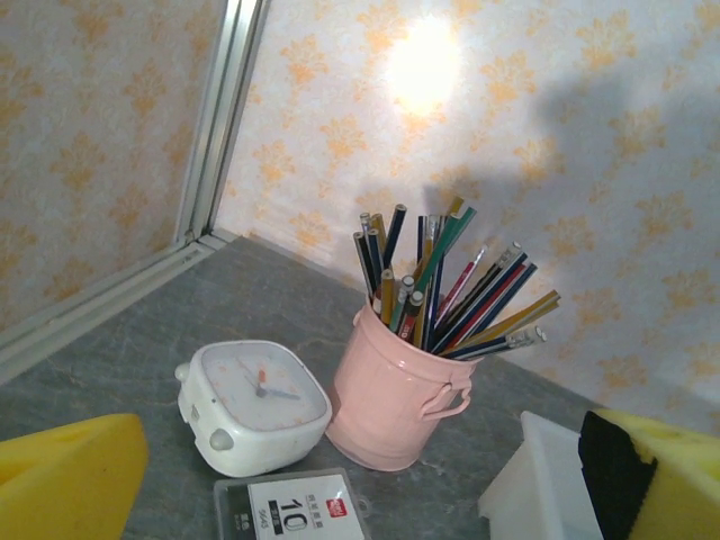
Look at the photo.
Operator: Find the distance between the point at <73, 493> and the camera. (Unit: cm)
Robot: approx. 7.4 centimeters
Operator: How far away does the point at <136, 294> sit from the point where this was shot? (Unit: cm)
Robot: approx. 41.1 centimeters
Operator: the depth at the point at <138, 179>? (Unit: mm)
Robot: approx. 455 millimeters
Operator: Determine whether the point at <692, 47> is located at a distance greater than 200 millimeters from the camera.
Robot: yes
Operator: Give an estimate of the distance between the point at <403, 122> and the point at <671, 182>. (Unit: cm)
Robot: approx. 28.8 centimeters
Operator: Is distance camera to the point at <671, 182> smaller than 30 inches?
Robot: yes
